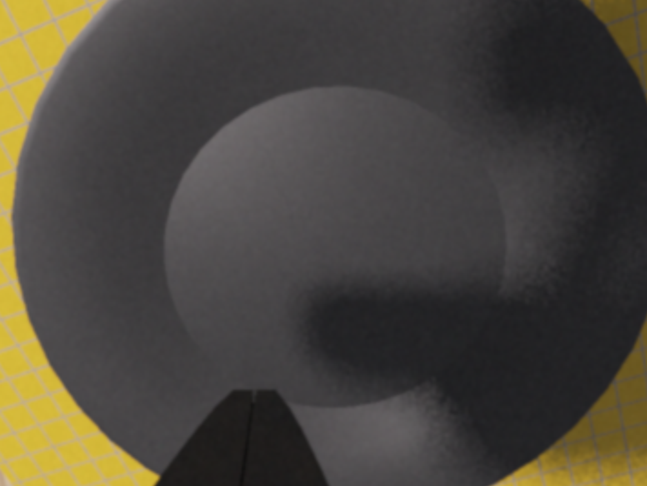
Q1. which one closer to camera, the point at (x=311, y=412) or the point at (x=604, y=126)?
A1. The point at (x=604, y=126)

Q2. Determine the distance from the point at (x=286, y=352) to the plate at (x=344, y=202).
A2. 68 mm

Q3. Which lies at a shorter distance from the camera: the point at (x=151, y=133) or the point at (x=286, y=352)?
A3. The point at (x=151, y=133)

